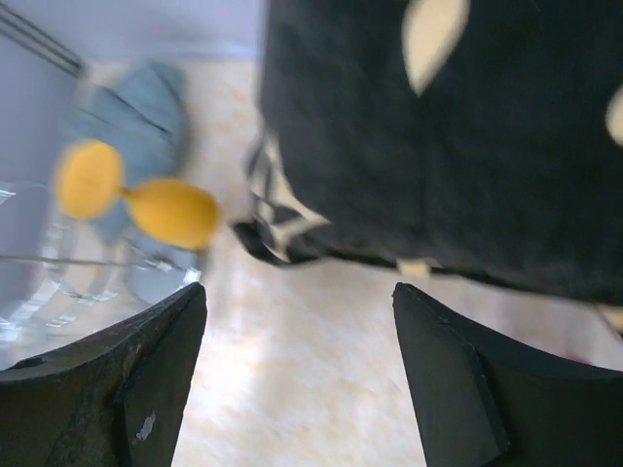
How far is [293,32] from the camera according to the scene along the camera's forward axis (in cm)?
34.1

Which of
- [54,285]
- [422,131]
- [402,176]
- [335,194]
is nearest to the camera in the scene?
[422,131]

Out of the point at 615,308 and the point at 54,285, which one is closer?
the point at 615,308

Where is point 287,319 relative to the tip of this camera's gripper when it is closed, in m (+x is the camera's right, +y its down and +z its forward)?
(-0.029, 0.093, 0.373)

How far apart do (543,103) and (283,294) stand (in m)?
0.375

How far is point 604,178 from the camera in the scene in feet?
0.858

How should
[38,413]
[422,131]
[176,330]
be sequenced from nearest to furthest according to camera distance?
[38,413] → [176,330] → [422,131]

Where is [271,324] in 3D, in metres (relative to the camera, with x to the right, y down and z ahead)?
(-0.056, 0.121, 0.528)

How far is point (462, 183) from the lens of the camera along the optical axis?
0.299 metres

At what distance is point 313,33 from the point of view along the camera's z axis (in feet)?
1.071

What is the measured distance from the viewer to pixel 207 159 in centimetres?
60.0

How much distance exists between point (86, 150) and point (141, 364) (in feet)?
1.106

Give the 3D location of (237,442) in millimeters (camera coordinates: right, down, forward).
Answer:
(-102, 282, 520)

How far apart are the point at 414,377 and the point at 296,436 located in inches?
17.07

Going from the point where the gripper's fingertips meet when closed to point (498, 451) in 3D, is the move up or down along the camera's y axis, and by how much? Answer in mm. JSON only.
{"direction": "down", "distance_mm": 20}

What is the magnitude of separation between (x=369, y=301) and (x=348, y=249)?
0.110 metres

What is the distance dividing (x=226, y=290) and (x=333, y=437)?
0.245 m

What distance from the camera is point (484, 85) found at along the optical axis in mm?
273

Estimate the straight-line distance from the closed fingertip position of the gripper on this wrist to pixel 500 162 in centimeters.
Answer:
21.0

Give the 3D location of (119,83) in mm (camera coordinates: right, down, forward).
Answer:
(-323, -259, 636)

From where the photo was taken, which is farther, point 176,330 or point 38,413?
point 176,330

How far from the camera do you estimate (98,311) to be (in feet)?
2.050

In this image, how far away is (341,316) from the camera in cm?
50.0

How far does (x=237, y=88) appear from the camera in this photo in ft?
1.975

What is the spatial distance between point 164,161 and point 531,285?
0.507 meters

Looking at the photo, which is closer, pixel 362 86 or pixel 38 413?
pixel 38 413

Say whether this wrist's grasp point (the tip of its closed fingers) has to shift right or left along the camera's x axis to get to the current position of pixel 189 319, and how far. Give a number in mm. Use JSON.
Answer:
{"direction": "left", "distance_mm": 36}
